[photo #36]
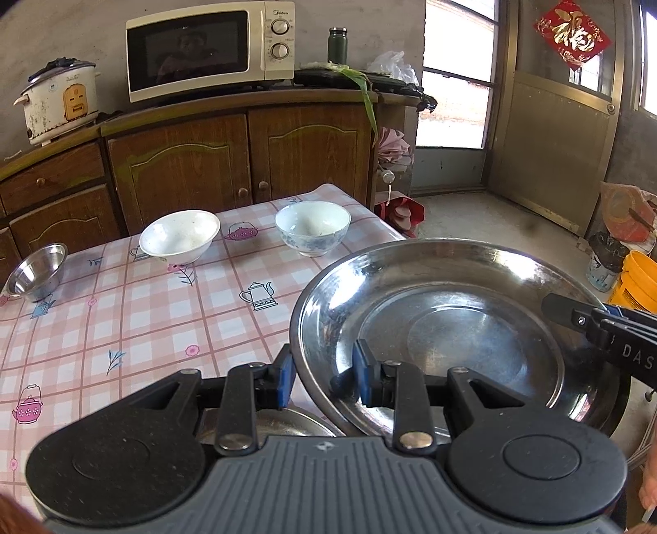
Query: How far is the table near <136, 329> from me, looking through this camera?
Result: It's roughly 37.2 centimetres from the lens.
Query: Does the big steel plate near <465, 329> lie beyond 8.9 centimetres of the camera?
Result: yes
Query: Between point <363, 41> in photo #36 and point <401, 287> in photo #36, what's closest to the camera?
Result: point <401, 287> in photo #36
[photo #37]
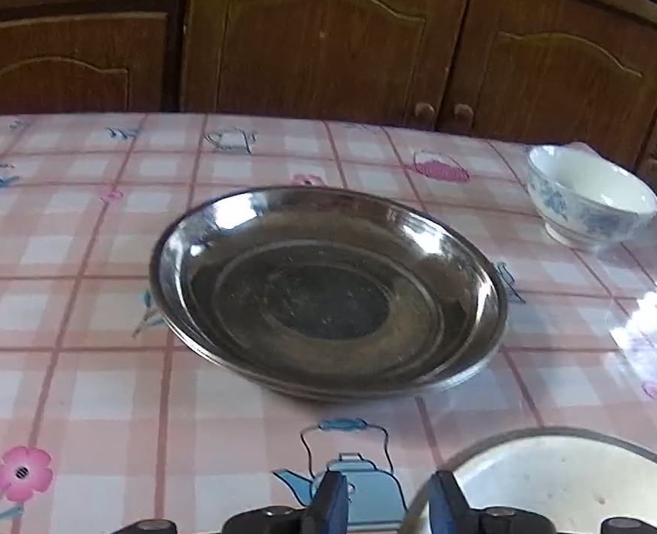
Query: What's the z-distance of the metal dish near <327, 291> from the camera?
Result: Its depth is about 34.7 centimetres.
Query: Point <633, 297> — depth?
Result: 40.6 centimetres from the camera.
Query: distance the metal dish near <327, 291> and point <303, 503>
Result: Roughly 14.9 centimetres.
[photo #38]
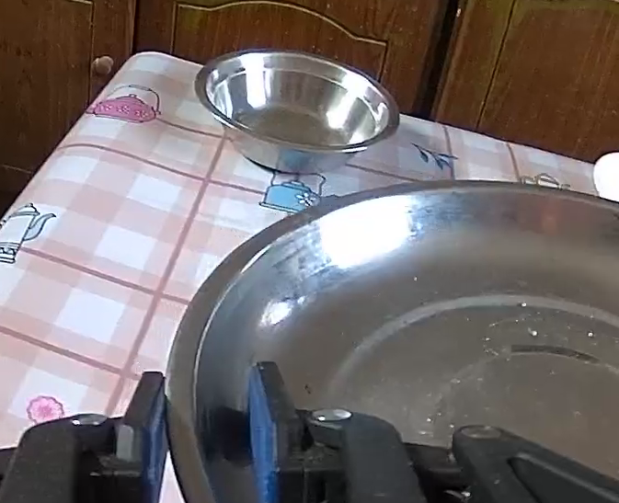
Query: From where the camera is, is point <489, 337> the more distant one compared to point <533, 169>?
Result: no
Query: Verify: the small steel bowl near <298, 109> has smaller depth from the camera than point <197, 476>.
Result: no
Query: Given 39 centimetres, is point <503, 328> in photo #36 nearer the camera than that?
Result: yes
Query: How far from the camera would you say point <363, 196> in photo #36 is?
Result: About 95.3 centimetres from the camera.
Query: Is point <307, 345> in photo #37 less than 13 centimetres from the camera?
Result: no
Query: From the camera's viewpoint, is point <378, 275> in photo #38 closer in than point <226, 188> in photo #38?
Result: yes
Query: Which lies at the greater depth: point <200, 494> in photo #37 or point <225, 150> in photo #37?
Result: Point <225, 150> in photo #37 is the farther one.
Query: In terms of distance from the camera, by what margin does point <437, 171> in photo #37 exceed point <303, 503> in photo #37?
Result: The gap is 32.2 centimetres.
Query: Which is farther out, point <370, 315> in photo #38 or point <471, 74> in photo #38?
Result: point <471, 74> in photo #38
